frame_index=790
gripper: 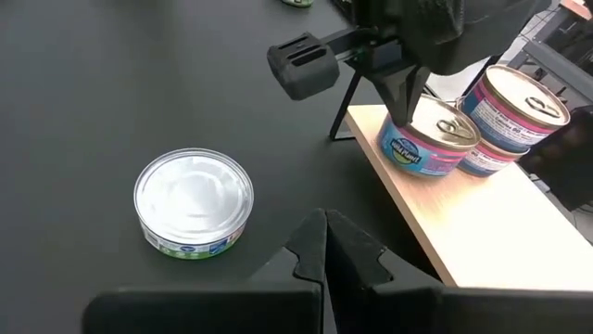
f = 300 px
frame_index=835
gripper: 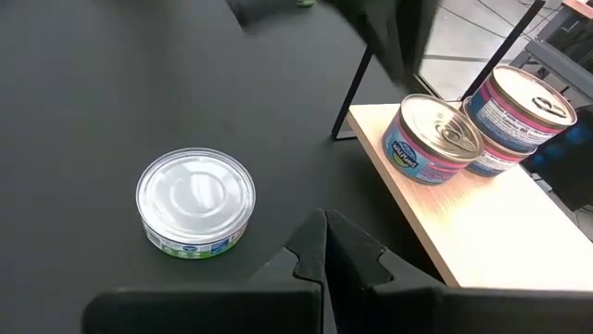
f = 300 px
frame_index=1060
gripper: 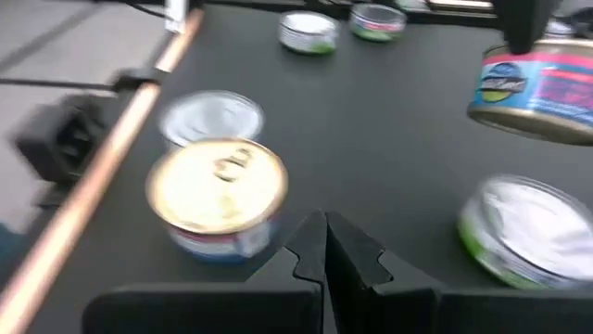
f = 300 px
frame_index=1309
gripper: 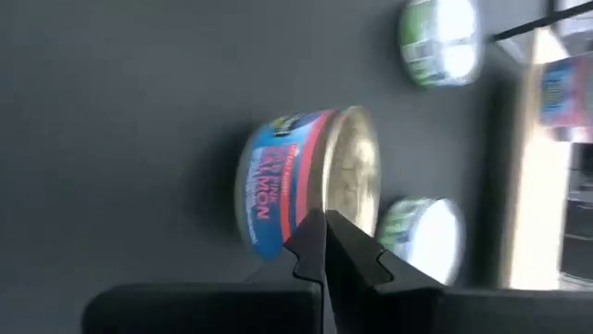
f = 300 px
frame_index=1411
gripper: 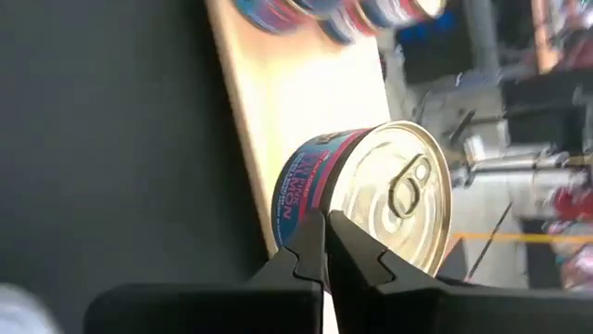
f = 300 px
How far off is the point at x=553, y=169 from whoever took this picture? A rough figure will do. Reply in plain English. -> Depth: 2.47m.
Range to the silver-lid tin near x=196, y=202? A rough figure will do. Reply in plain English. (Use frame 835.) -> About 0.22m from the camera.
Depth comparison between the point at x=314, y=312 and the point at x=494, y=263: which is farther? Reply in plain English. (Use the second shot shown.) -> It would be the point at x=494, y=263.
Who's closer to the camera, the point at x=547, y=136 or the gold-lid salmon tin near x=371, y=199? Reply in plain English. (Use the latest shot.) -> The gold-lid salmon tin near x=371, y=199 is closest.
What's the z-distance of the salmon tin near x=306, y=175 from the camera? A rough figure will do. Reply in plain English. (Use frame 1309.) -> It's roughly 0.12m from the lens.
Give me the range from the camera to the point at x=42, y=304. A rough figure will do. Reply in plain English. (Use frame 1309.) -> Somewhere near 0.12m.
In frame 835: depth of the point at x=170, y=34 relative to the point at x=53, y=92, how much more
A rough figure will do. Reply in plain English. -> Estimated 0.11m.
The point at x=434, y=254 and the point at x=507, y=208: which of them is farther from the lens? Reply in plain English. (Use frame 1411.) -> The point at x=507, y=208 sits farther back.
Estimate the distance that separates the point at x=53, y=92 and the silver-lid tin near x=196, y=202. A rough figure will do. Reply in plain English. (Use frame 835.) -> About 0.20m.
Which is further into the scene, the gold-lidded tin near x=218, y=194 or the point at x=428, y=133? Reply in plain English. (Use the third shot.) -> It would be the point at x=428, y=133.
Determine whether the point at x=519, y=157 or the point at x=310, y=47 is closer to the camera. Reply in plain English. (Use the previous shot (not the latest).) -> Closer: the point at x=310, y=47
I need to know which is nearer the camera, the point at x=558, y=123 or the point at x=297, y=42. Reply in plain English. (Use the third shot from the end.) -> The point at x=558, y=123, it seems.
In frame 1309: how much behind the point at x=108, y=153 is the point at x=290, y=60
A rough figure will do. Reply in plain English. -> 0.06m farther.
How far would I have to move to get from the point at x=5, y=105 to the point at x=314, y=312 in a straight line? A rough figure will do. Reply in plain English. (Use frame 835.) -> Just about 0.35m.
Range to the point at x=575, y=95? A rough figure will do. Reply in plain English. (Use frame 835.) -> I'd estimate 2.38m.
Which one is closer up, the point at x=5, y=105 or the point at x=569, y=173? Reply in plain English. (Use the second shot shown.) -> The point at x=5, y=105 is closest.
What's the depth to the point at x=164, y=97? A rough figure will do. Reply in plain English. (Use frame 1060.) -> It's about 0.35m away.
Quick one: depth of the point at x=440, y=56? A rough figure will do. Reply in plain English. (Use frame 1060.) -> Close to 0.48m.
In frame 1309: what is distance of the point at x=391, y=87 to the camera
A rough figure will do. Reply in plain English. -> Depth: 0.26m.
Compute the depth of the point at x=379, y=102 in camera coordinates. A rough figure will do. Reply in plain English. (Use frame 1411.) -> It's 0.33m away.
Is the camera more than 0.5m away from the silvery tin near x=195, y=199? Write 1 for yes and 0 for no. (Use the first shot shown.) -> 0
